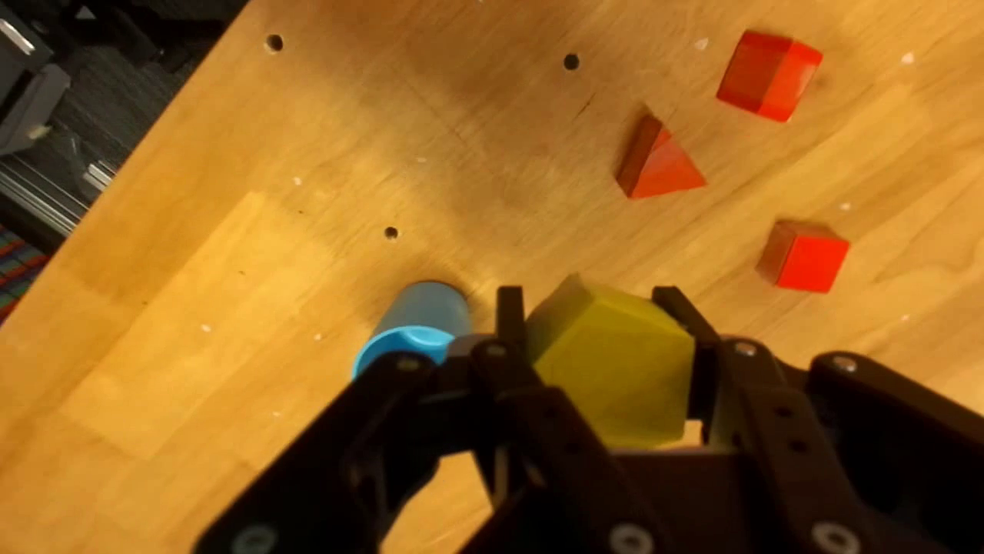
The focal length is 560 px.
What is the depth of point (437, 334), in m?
0.339
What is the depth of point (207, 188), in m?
0.375
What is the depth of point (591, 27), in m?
0.333
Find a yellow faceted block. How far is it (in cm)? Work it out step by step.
Location: (626, 366)
Edge pixels: (552, 294), (683, 426)
Size in the image = √((683 - 552)² + (426 - 294)²) = 186 px
Physical size ≈ 4.6 cm
Depth = focal length × physical size / size in the image = 560 × 4.6 / 186 = 13.8 cm
